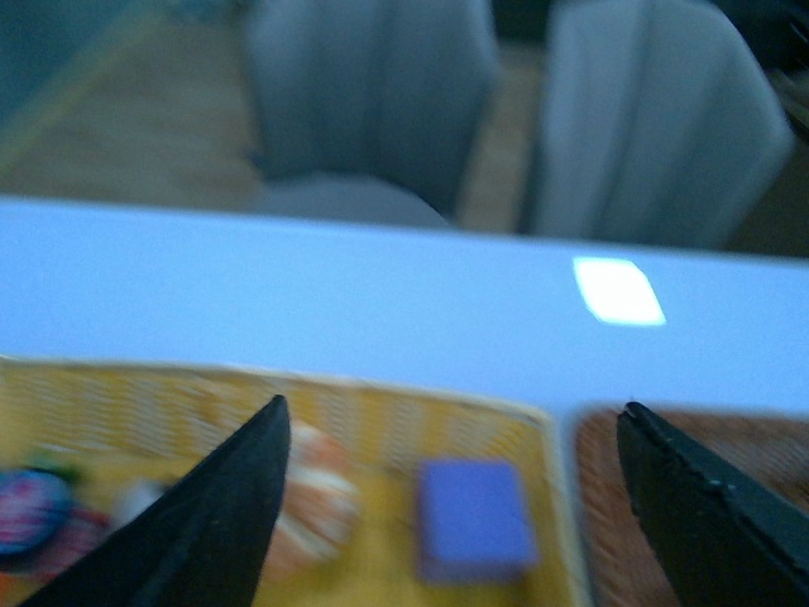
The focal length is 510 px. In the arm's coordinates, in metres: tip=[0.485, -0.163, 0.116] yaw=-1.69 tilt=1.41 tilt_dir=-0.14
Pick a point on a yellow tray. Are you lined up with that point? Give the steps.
Yellow tray: pixel (381, 419)
Where the gripper would land if lowered straight down: below the image
Error right in the image ≈ 0.006 m
Error up in the image ≈ 0.159 m
Image right, in the arm's axes = (cos(yaw), sin(yaw)) = (cos(-1.69), sin(-1.69)) = (-0.119, -0.993)
Image up, in the arm's axes = (-sin(yaw), cos(yaw)) = (0.993, -0.119)
Move = error right * image right + error up * image up = 0.006 * (-0.119, -0.993) + 0.159 * (0.993, -0.119) = (0.157, -0.025) m
New position = tip + move = (0.485, -0.163) + (0.157, -0.025) = (0.642, -0.188) m
Distance to move = sqrt(0.157^2 + (-0.025)^2) = 0.159 m
Lined up (within 0.02 m)? 0.159 >= 0.02, so no
